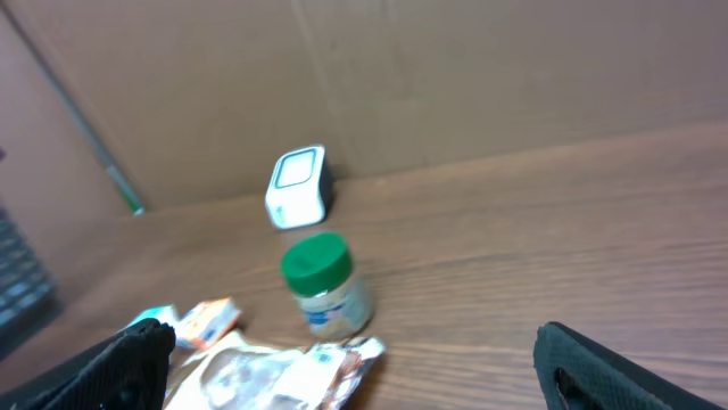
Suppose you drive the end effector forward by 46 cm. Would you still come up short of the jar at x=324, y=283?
Nope
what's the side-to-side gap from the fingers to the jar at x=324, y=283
Left: 3.2 cm
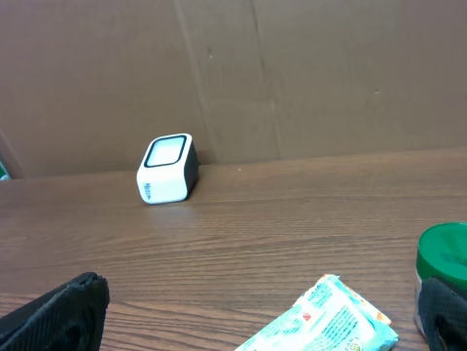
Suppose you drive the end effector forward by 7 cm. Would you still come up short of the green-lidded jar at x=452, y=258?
Yep
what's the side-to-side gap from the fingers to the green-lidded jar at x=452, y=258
Right: 13.1 cm
